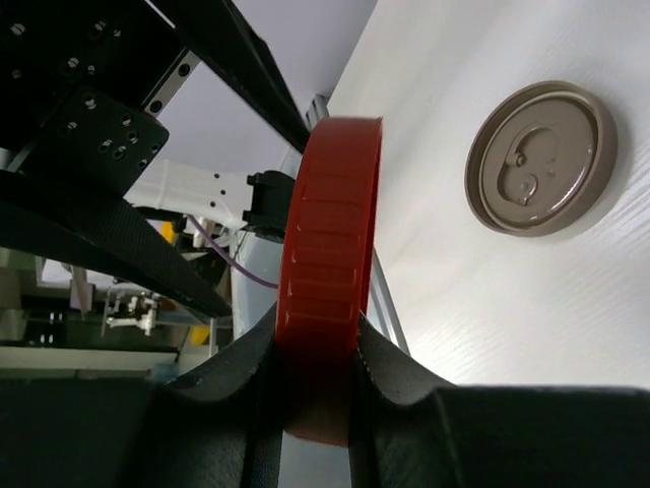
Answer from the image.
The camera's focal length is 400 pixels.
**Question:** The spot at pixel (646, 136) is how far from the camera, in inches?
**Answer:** From where the picture was taken, the spot at pixel (646, 136) is about 9.5 inches away.

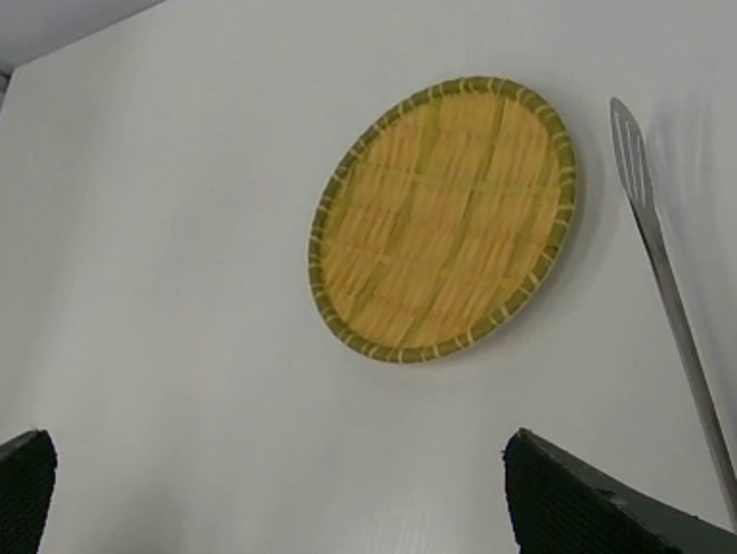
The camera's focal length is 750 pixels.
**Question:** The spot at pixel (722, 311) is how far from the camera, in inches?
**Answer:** From where the picture was taken, the spot at pixel (722, 311) is about 13.9 inches away.

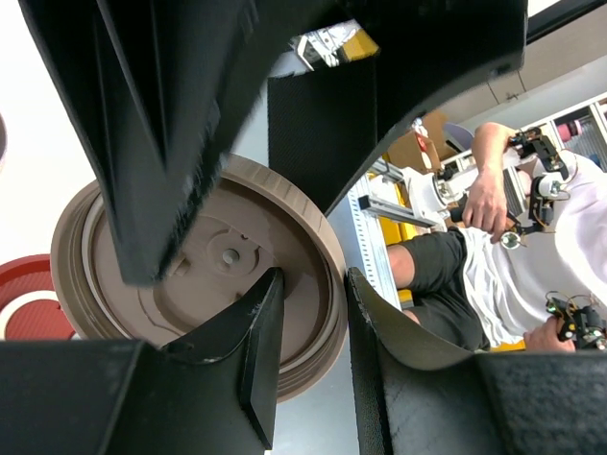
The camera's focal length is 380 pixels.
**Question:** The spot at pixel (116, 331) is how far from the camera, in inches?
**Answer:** From where the picture was taken, the spot at pixel (116, 331) is about 6.5 inches away.

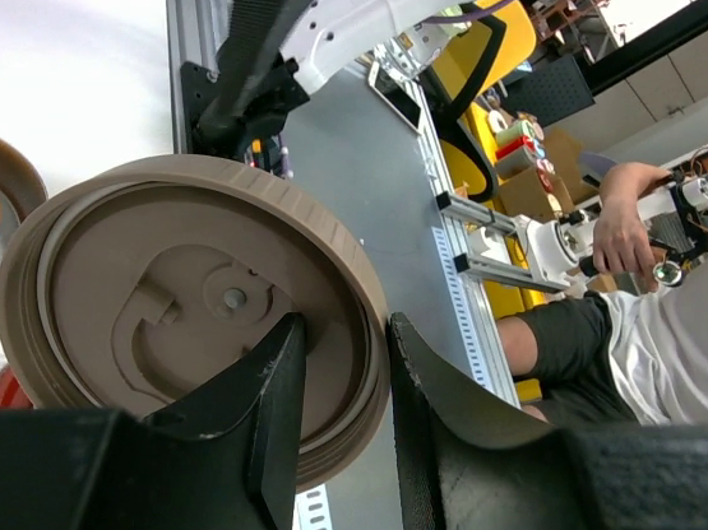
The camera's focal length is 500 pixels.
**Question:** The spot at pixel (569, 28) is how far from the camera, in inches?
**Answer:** From where the picture was taken, the spot at pixel (569, 28) is about 183.7 inches away.

